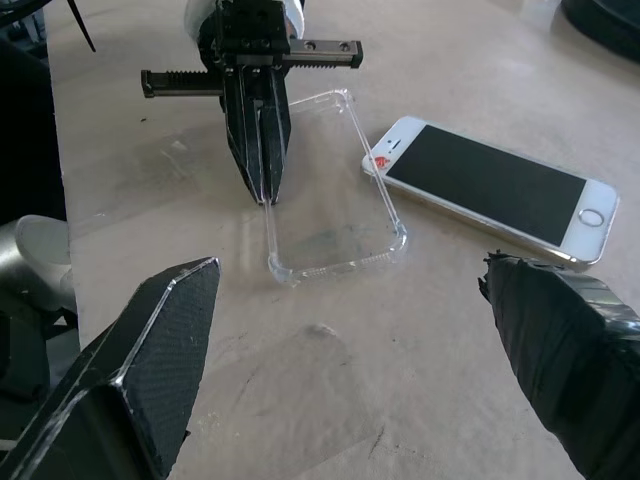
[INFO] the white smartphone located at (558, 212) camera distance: 19 cm
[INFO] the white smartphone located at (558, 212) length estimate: 12 cm
